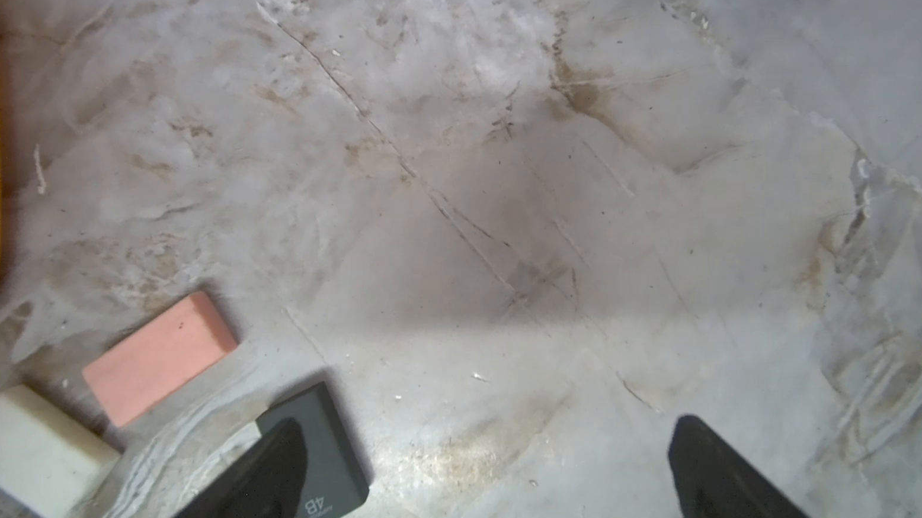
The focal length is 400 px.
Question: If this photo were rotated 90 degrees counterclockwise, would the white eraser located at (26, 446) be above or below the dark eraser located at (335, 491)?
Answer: below

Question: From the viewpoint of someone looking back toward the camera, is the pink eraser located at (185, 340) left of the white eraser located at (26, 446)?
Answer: yes

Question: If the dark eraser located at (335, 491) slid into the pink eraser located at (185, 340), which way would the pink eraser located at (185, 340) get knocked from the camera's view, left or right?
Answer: left

